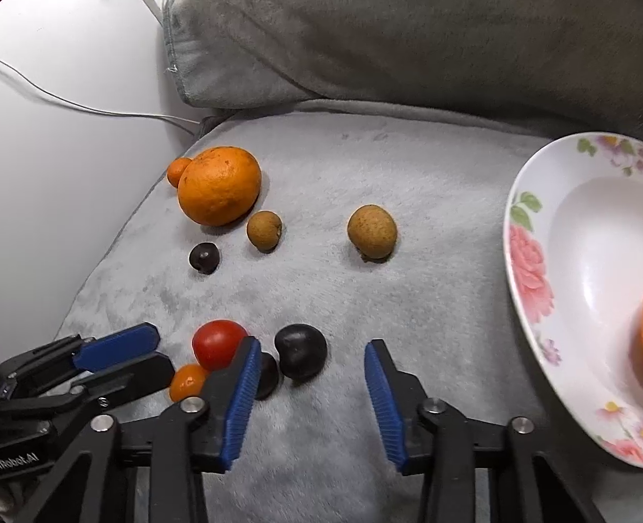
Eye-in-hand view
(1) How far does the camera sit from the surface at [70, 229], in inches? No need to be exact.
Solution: About 11in from the camera.
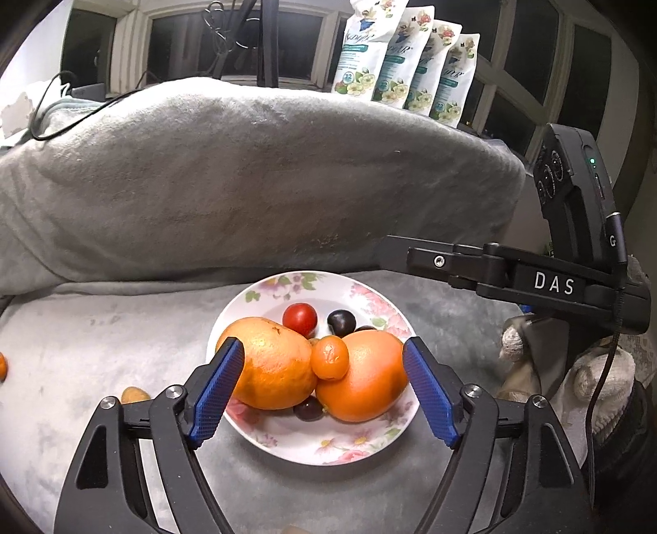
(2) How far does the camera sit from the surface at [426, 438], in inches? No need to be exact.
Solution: About 7in from the camera.
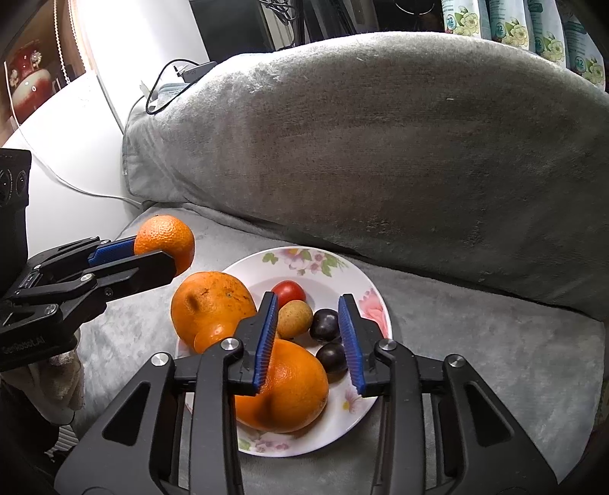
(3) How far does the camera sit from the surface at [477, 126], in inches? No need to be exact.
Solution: About 4in from the camera.
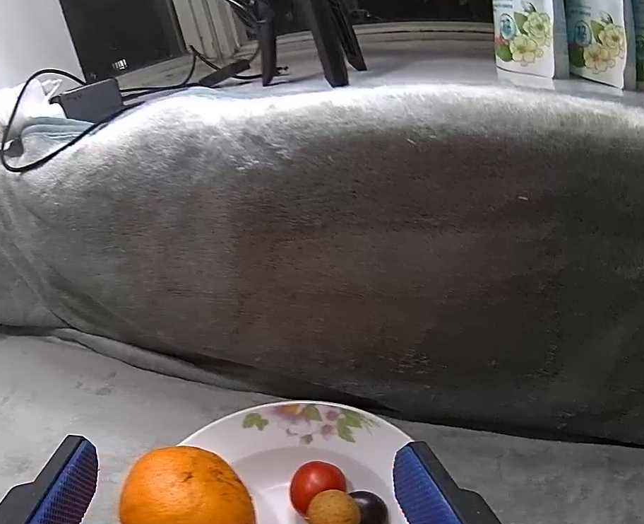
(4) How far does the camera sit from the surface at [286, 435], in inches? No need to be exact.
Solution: About 10in from the camera.
